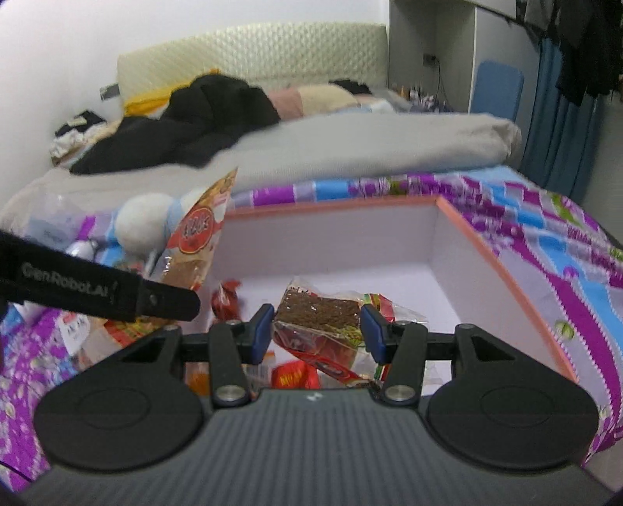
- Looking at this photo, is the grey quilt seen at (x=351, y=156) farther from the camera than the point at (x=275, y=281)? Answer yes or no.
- yes
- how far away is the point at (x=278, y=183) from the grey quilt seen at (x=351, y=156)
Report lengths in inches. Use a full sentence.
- The Euclidean distance from the grey quilt seen at (x=351, y=156) to the point at (x=278, y=183) measures 7.3 in.
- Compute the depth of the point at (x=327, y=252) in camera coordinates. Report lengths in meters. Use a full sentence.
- The point at (x=327, y=252) lies at roughly 0.407 m from the camera.
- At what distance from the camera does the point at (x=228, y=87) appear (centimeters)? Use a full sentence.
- The point at (x=228, y=87) appears at a camera distance of 79.4 cm.
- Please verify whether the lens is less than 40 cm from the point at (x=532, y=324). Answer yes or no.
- yes
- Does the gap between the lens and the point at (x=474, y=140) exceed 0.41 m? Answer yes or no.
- yes
